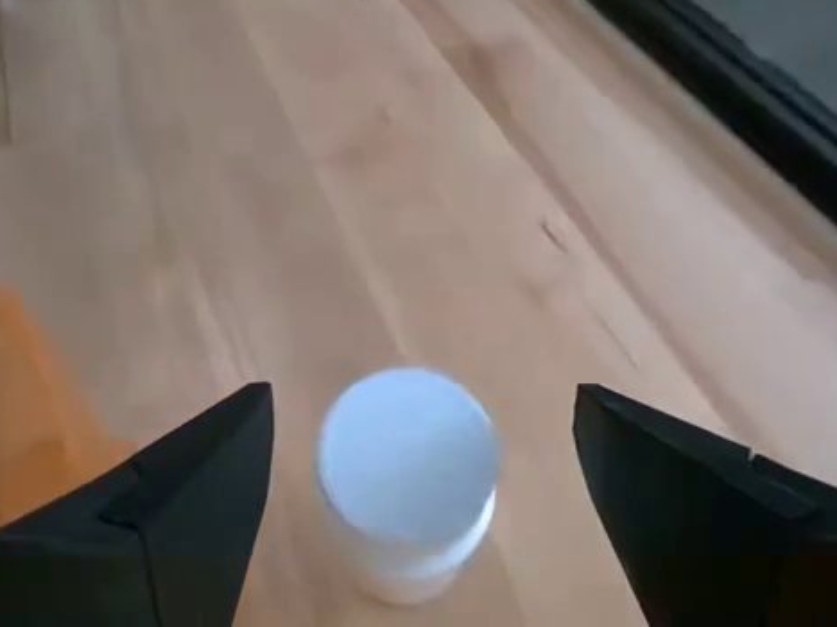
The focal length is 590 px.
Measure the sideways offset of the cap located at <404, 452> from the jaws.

0.006 meters left

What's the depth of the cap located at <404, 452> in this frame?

0.110 meters

